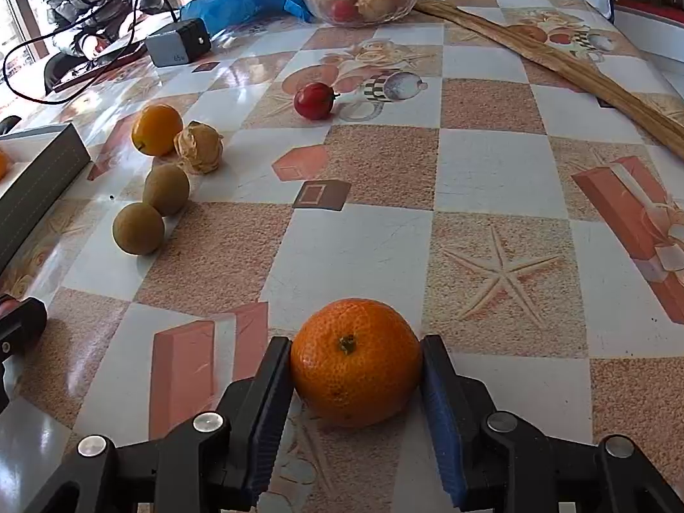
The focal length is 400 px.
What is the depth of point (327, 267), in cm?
15.9
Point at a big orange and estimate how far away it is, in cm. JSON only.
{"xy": [354, 358], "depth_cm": 9.9}
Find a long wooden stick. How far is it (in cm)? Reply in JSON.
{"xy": [680, 140], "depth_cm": 16.6}
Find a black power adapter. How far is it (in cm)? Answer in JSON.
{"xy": [176, 44], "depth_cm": 34.4}
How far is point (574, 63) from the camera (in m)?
0.23
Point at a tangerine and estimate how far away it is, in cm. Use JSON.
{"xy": [158, 123], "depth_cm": 22.1}
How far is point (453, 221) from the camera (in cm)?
16.7
